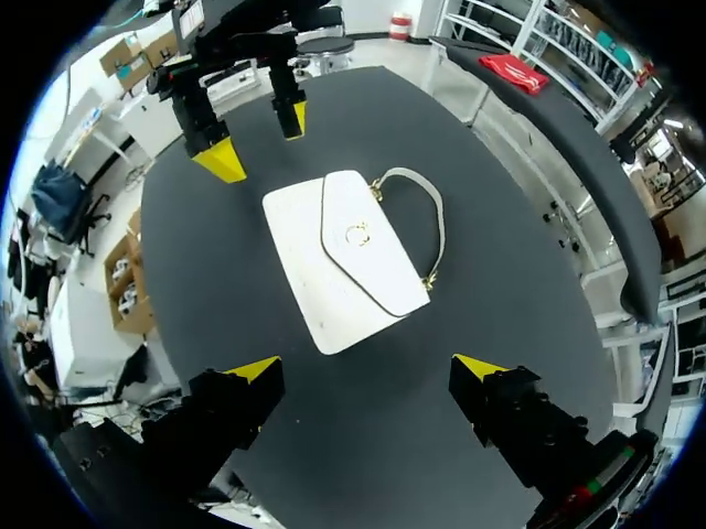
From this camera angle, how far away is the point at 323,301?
0.755 feet

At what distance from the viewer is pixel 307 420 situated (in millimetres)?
243

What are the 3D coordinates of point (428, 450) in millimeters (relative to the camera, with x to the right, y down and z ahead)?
(85, 238, 239)

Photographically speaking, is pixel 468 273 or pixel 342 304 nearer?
pixel 342 304

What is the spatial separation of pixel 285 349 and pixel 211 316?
0.119 m

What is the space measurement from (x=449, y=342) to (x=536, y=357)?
16.9cm

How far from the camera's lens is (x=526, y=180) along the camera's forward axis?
1.347 metres

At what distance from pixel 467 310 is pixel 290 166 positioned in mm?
346

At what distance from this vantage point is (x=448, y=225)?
1.076 feet

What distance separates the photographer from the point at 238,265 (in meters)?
0.291

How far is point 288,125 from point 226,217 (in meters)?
0.194

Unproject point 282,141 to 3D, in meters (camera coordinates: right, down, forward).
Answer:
(-0.149, -0.237, 0.354)

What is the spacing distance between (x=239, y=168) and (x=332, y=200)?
135 mm

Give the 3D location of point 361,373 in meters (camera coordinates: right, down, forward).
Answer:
(-0.005, 0.122, 0.265)

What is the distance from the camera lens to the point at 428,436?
245 millimetres

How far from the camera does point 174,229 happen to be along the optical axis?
11.71 inches

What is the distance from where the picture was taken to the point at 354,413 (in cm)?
25.0

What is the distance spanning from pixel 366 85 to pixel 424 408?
64.5 centimetres

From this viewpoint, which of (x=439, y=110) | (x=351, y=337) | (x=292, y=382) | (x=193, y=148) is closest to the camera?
(x=193, y=148)

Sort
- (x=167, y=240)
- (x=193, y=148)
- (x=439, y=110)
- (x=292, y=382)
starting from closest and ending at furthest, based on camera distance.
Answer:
(x=193, y=148) → (x=292, y=382) → (x=167, y=240) → (x=439, y=110)

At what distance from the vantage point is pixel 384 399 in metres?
0.258

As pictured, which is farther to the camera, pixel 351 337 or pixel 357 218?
pixel 357 218
